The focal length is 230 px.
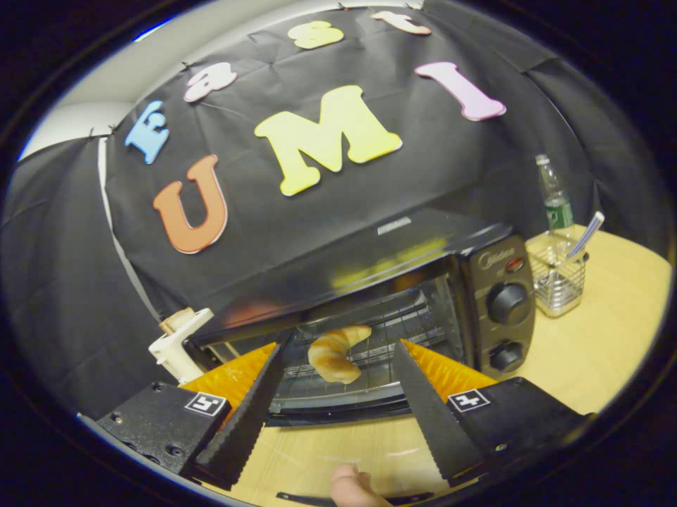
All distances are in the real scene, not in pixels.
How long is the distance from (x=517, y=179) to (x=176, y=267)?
3.833 feet

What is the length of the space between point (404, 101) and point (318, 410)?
812 mm

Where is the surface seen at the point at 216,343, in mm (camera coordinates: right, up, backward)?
(-123, -103, -187)

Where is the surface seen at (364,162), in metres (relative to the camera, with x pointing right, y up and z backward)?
(0.070, 0.271, -0.547)

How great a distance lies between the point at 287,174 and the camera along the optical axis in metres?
0.571

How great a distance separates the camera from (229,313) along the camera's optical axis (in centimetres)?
24.9

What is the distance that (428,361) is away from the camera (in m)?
0.109

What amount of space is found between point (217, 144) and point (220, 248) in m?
0.387

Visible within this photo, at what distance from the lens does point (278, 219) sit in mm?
594

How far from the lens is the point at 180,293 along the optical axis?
0.676m

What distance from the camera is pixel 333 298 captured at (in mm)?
166

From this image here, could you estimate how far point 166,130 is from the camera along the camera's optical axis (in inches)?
22.12

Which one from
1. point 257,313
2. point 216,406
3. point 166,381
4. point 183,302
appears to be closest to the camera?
point 216,406

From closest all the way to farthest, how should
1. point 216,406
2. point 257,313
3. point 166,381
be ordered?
point 216,406, point 257,313, point 166,381

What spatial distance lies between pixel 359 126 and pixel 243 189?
38.3 cm

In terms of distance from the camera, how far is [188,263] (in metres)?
0.649

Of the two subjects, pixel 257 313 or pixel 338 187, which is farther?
pixel 338 187

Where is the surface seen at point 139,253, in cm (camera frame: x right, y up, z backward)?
(-81.9, 0.9, -66.2)

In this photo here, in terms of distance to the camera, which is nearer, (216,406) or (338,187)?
(216,406)

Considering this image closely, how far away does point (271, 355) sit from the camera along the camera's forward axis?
124 mm

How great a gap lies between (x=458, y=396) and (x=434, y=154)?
61.5cm

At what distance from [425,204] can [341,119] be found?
0.355 metres
